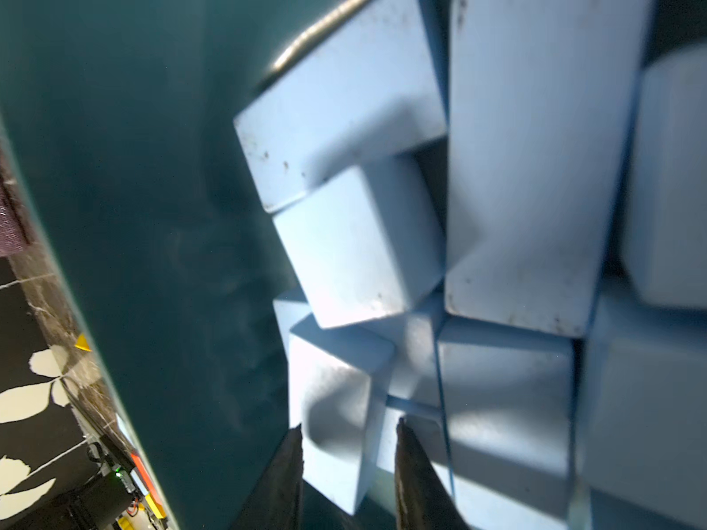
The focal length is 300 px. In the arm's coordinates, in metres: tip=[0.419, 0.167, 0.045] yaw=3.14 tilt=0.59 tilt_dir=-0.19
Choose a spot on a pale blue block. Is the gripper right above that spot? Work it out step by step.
Pale blue block: pixel (546, 61)
Going straight down, the gripper lands at: (345, 442)
Error right in the picture: about 0.035 m
Error up in the picture: about 0.094 m
Picture right, in the arm's axes = (cos(yaw), sin(yaw)) = (cos(3.14), sin(3.14)) = (-1.000, 0.002)
Picture up, in the arm's axes = (-sin(yaw), cos(yaw)) = (-0.002, -1.000)
Move = error right * picture right + error up * picture up = 0.035 * (-1.000, 0.002) + 0.094 * (-0.002, -1.000) = (-0.035, -0.094) m
Target = tip + move = (0.419, 0.167) + (-0.035, -0.094) = (0.384, 0.073) m
Distance to move = sqrt((-0.035)^2 + (-0.094)^2) = 0.100 m
Lined up (within 0.02 m)? 0.100 >= 0.02, so no
